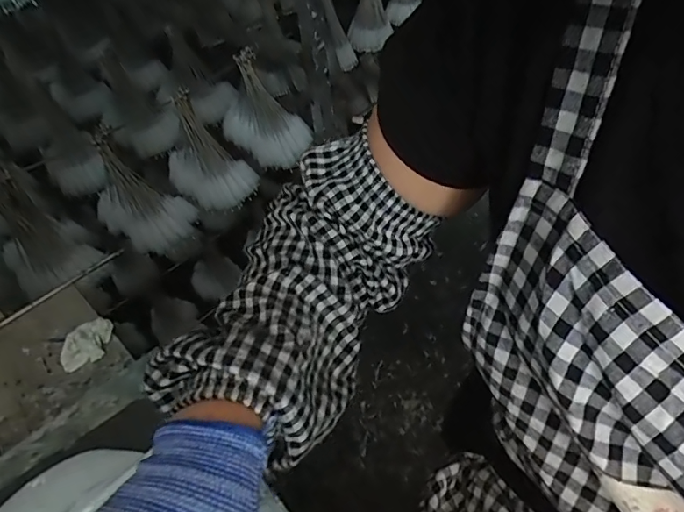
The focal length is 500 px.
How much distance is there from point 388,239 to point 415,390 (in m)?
0.913

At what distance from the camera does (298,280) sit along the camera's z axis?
31.6cm

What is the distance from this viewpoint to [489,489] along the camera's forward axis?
0.423 metres

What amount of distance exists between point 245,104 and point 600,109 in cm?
82.6

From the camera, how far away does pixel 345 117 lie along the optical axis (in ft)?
4.603

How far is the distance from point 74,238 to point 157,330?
0.390 meters

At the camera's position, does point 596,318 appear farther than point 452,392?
No

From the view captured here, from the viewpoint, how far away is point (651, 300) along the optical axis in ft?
0.681

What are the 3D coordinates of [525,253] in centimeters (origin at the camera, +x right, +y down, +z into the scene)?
(9.4, -0.1, 25.5)

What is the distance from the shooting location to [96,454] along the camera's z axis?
1.371ft

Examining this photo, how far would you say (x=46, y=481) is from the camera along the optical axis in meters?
0.405

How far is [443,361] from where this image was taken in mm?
1242

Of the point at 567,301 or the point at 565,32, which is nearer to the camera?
the point at 565,32

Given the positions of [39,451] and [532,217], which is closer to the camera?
[532,217]

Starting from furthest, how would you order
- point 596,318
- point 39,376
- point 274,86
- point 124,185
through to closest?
point 274,86, point 124,185, point 39,376, point 596,318

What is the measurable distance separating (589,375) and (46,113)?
3.633ft

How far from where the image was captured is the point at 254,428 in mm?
236

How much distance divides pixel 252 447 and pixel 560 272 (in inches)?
6.48

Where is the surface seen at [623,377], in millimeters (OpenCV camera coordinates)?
(123, 53, 217)

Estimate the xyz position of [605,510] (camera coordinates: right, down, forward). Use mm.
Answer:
(154, 149, 290)

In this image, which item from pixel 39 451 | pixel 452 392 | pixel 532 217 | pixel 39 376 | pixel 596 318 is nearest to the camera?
pixel 596 318

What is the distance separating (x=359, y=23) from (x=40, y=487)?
1038 mm

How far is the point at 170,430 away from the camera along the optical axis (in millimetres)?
232
